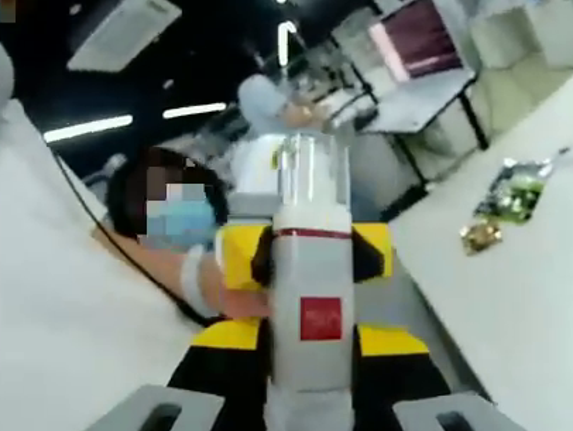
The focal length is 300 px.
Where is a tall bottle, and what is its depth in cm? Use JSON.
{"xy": [312, 290], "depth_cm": 9.5}
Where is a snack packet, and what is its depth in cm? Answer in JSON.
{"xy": [507, 201], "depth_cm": 42.1}
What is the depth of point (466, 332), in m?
0.290
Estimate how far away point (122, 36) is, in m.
1.950
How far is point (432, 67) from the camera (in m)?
0.742
